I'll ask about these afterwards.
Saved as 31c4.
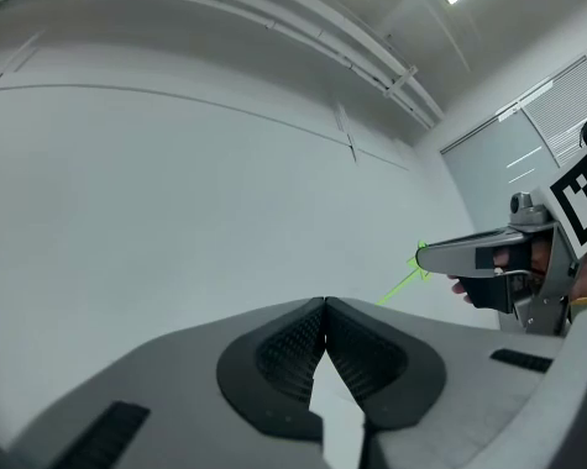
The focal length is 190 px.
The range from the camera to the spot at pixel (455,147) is 4 ft.
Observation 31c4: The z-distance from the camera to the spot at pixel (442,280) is 4 ft.
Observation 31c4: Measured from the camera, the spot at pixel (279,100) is 3 ft away.
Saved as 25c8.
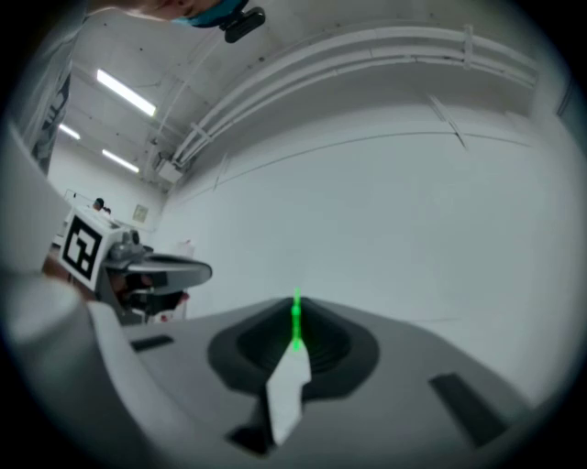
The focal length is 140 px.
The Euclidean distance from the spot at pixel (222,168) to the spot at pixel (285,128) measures 3 ft.
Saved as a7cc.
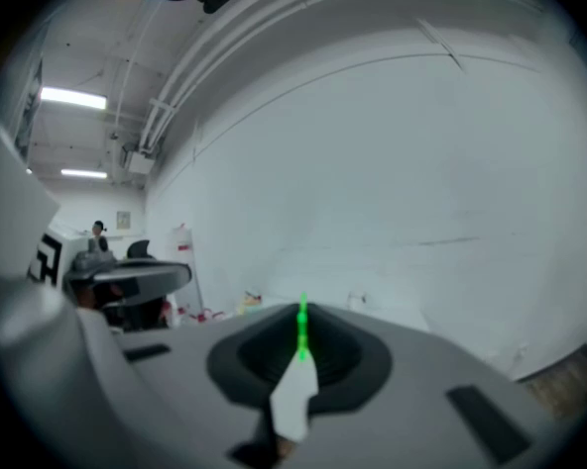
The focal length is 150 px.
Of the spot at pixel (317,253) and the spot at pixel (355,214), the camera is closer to the spot at pixel (355,214).
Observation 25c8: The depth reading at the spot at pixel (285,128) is 4 ft.
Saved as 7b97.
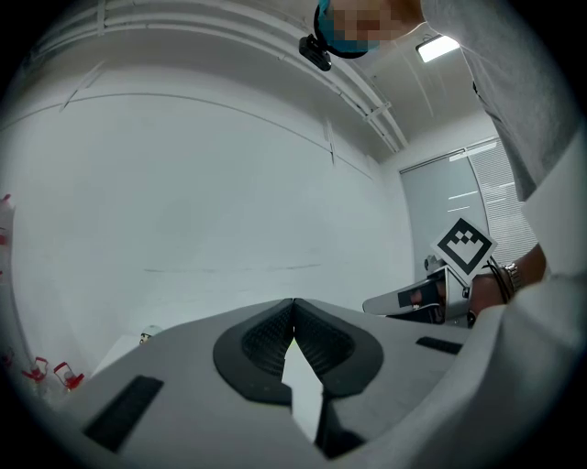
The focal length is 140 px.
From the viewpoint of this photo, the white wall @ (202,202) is 2 ft away.
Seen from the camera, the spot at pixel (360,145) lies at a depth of 5 ft.
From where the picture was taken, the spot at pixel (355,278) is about 4 ft away.
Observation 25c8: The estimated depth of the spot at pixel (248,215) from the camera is 4 ft.
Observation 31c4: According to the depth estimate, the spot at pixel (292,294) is 2 ft from the camera.
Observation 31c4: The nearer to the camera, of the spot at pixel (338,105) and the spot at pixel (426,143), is the spot at pixel (338,105).
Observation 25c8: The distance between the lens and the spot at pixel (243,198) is 4 ft.
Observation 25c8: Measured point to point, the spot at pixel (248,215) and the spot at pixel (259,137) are 4 ft apart.
